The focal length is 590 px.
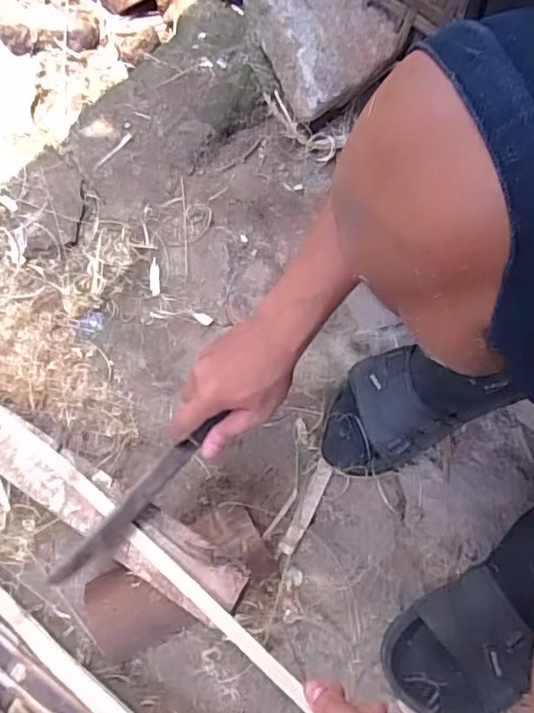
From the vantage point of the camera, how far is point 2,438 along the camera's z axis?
614 millimetres

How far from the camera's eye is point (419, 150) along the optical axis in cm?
20.2

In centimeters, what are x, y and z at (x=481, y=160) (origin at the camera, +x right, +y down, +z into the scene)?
(7.0, -6.4, 18.9)

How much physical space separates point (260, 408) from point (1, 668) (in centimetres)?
35.6

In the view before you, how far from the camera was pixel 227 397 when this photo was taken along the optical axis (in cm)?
52.4

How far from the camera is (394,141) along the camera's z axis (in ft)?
0.690

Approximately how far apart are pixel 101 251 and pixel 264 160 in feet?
0.834

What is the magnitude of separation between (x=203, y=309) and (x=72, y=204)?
0.778 feet

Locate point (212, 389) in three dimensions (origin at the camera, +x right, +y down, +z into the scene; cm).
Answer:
(-4.8, 2.7, 52.5)

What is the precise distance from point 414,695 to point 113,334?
48.6cm

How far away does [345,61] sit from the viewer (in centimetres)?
74.4

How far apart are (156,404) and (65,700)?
0.959ft

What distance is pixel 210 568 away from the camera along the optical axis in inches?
21.48

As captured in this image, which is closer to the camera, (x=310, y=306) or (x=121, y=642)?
(x=310, y=306)

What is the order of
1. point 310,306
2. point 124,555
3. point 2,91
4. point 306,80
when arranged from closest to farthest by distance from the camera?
point 310,306, point 124,555, point 306,80, point 2,91

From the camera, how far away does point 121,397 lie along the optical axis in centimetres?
68.1

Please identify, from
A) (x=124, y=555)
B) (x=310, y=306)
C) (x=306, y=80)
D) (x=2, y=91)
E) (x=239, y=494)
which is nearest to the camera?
(x=310, y=306)

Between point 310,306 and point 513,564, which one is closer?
point 310,306

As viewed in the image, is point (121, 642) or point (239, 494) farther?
point (239, 494)

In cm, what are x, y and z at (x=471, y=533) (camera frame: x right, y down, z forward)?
(21.5, 18.5, 64.6)

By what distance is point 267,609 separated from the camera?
0.612m

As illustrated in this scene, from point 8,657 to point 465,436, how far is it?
1.722 ft

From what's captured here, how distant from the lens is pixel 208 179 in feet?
2.560
